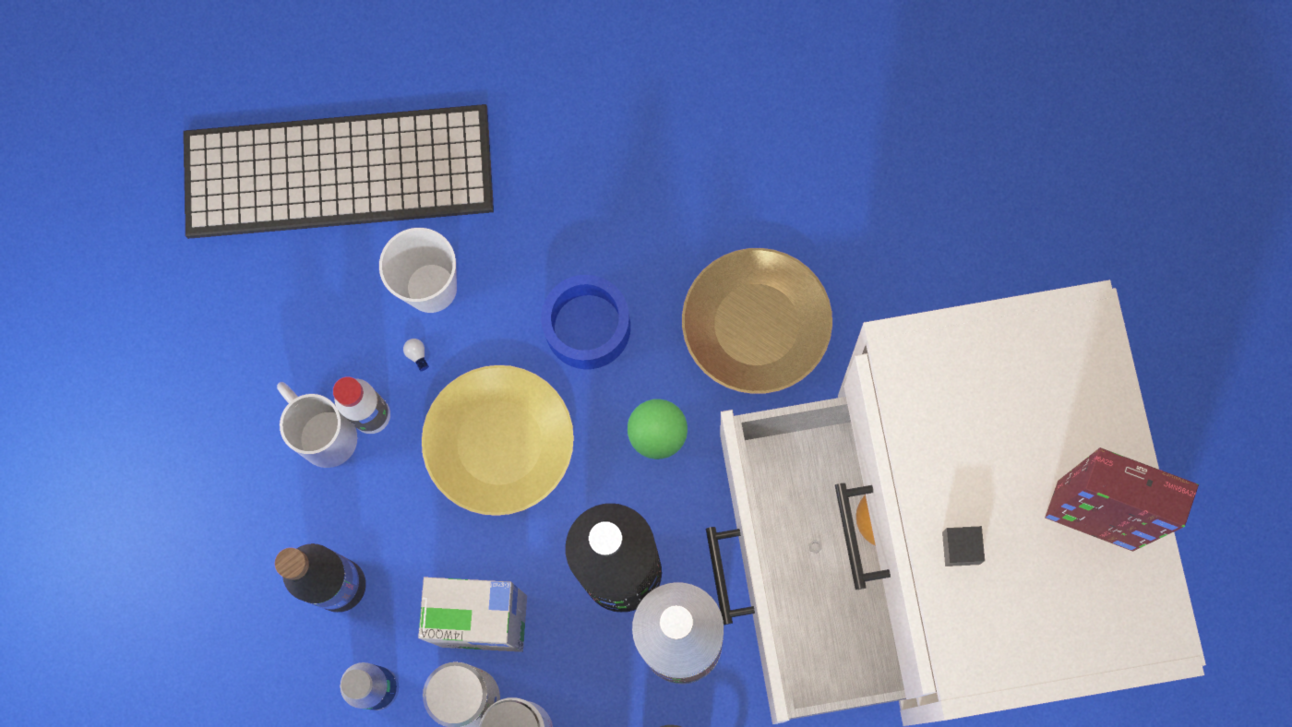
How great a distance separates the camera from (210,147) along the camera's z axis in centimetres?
202.4

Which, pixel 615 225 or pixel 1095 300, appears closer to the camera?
pixel 1095 300

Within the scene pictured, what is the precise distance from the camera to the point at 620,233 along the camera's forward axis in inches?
78.75

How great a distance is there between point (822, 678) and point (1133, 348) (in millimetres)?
512

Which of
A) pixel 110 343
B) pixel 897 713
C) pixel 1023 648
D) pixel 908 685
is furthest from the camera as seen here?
pixel 110 343

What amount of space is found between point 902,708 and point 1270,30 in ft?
2.953

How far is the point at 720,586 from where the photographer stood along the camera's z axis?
1.813 m

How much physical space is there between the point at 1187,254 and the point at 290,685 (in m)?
1.115

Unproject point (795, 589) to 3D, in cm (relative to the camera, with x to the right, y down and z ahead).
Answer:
(16.3, 24.6, 188.3)

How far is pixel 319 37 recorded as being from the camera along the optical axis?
81.41 inches

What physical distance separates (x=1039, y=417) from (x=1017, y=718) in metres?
0.431

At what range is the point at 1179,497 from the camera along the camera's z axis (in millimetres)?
1394

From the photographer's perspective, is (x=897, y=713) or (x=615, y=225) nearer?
(x=897, y=713)

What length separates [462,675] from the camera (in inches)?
69.89

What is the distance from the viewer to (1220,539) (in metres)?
1.898

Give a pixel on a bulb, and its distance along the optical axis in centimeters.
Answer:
[415, 352], 195.6 centimeters

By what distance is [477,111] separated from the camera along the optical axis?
6.633 ft

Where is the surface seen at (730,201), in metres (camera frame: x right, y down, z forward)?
(0.098, -0.187, 2.004)
